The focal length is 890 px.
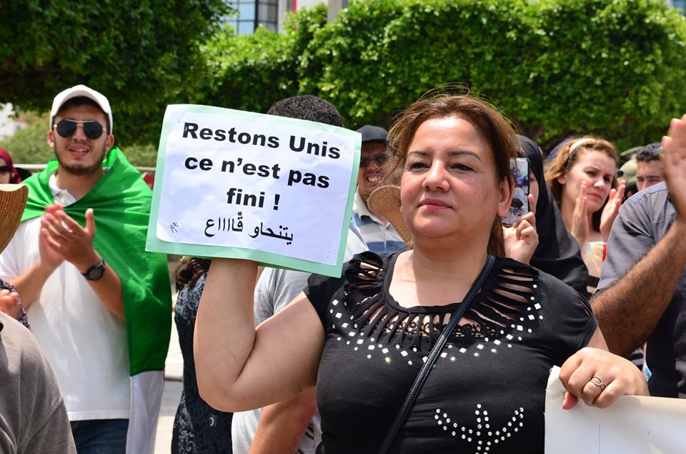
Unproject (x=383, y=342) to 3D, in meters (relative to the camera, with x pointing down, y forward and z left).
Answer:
(0.25, 1.97, -0.09)

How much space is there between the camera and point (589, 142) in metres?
4.81

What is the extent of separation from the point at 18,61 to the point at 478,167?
794cm

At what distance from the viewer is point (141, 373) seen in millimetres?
4082

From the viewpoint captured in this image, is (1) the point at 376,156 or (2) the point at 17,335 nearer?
(2) the point at 17,335

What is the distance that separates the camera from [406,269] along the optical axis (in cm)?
215

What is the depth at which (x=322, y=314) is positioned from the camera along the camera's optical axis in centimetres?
209

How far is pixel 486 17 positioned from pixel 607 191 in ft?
45.4

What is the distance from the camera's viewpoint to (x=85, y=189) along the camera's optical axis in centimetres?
441

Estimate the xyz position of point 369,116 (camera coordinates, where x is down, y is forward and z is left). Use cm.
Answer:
(-239, 1933, -57)

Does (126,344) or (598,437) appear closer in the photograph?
(598,437)

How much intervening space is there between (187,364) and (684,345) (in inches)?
77.9

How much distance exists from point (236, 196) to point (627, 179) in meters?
6.88

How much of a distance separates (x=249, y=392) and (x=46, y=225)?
6.99ft

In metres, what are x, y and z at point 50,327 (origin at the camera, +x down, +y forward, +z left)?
(0.45, 3.99, 1.31)

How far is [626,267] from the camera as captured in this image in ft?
8.93

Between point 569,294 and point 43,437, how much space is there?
1254mm

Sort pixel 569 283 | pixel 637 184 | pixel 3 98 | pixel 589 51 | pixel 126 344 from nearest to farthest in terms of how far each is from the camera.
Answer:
pixel 569 283, pixel 126 344, pixel 637 184, pixel 3 98, pixel 589 51

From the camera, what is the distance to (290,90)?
69.9 ft

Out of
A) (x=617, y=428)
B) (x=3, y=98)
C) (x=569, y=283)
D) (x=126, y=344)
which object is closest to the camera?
(x=617, y=428)

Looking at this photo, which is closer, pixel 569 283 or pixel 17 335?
pixel 17 335

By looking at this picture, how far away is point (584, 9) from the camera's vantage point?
17922mm

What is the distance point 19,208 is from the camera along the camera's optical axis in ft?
8.27
